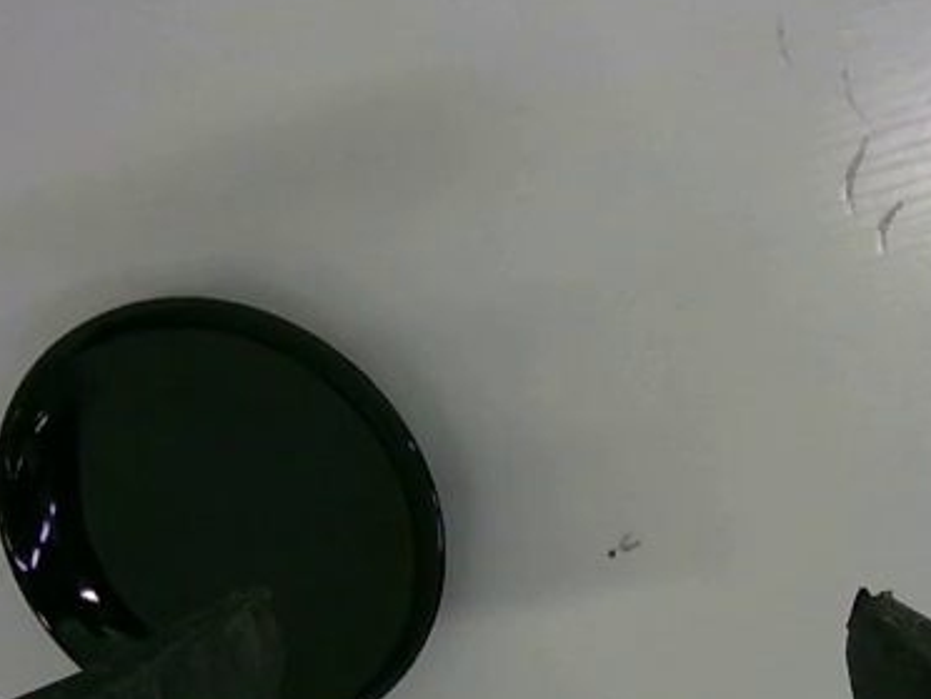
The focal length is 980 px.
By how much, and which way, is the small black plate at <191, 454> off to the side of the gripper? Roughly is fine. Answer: Left by 0.12 meters
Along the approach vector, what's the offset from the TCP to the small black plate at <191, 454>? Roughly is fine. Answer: Approximately 0.13 meters
